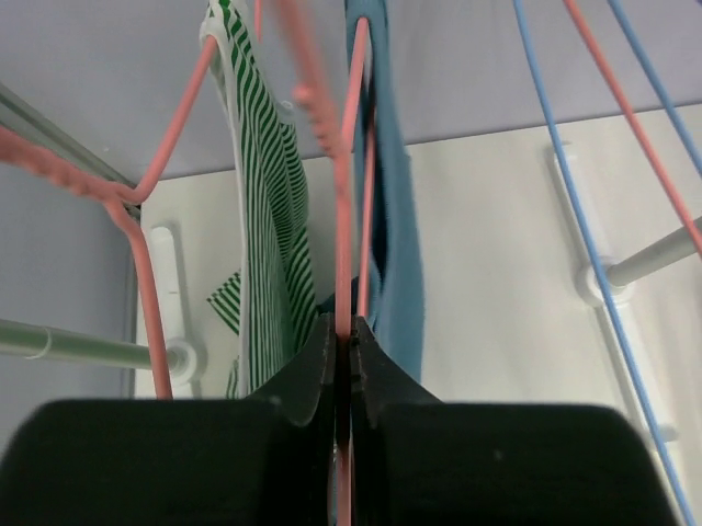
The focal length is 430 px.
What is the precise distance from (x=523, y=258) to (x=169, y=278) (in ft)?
1.483

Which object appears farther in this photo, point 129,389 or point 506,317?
point 129,389

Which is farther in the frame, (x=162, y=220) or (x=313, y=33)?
(x=162, y=220)

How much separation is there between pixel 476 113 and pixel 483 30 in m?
0.141

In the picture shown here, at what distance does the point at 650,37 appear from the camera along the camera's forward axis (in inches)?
17.52

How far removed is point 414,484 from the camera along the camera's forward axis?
0.099 ft

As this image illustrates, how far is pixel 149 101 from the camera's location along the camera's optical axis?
456 mm

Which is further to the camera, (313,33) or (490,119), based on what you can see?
(490,119)

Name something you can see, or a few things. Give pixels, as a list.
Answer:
- pink hanger (343, 208)

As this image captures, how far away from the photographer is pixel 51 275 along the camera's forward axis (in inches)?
18.38

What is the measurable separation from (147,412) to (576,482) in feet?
0.107

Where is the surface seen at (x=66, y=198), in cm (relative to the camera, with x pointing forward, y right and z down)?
(50.8, -34.4, -8.2)

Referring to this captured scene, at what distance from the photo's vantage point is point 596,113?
0.571 metres

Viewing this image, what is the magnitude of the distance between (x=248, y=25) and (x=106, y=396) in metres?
0.510

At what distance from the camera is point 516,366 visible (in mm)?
502

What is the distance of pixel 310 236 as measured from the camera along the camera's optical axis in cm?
56.7

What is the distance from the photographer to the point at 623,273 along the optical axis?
447 millimetres

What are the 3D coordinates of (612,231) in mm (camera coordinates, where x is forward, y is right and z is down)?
(535, 328, -44)
